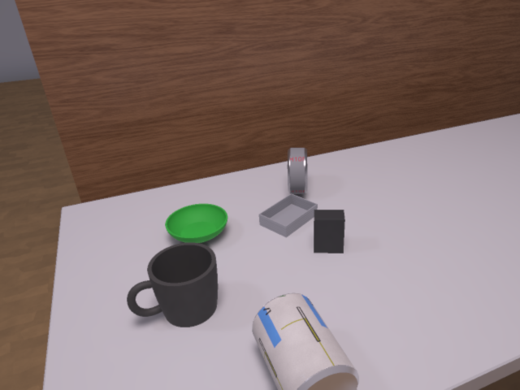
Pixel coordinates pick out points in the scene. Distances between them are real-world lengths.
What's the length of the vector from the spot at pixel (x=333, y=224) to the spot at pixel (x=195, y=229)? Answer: 9.0 inches
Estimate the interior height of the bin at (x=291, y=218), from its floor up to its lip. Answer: 0.8 inches
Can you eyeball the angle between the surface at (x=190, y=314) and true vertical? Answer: 7°
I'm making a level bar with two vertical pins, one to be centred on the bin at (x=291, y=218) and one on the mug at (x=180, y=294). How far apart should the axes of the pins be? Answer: 9.2 inches
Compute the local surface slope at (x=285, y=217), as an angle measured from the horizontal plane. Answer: 0°
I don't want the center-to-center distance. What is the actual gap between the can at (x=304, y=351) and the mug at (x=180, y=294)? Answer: 2.9 inches
